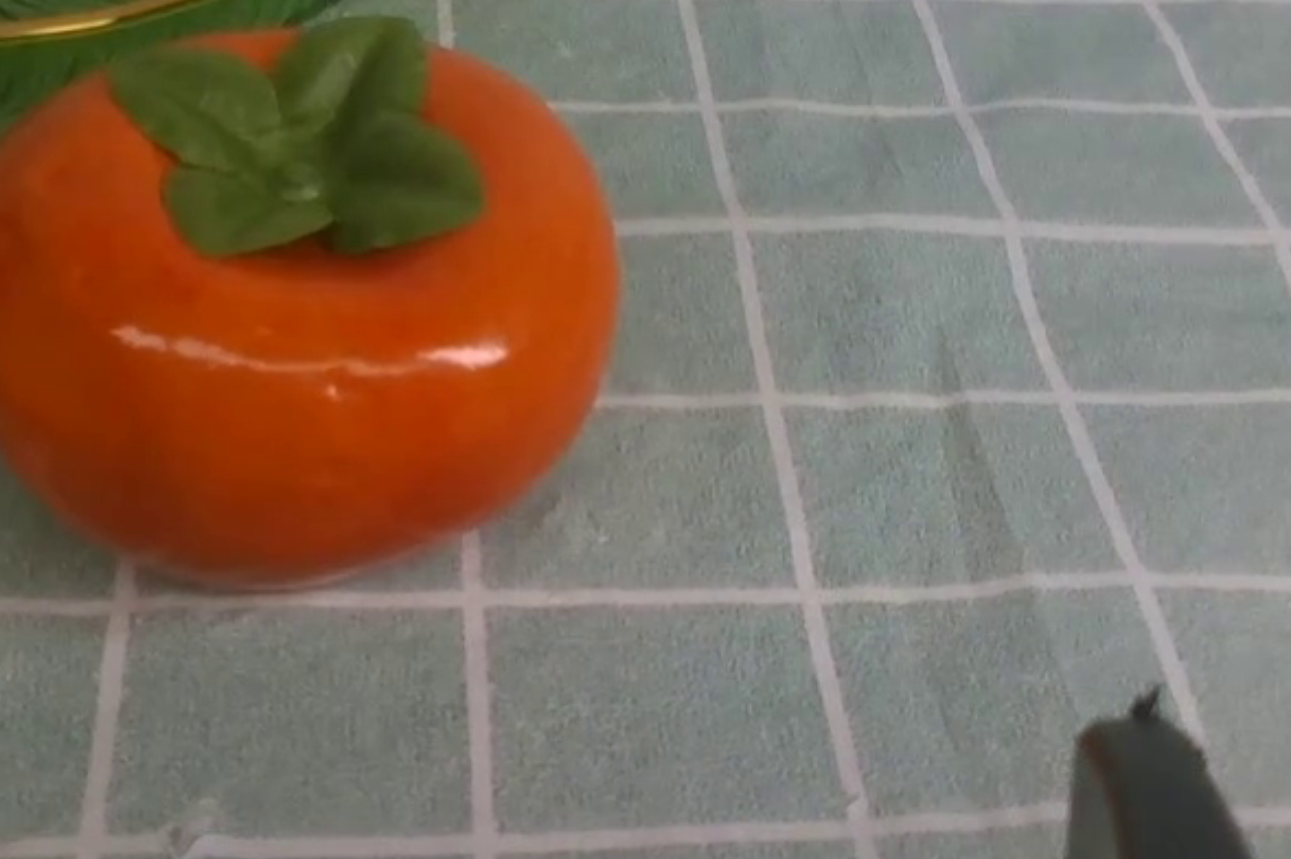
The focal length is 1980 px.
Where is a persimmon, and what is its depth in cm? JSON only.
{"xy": [288, 270], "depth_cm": 24.3}
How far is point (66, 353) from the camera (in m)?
0.24
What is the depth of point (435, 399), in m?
0.24
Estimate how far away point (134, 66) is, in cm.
26.2
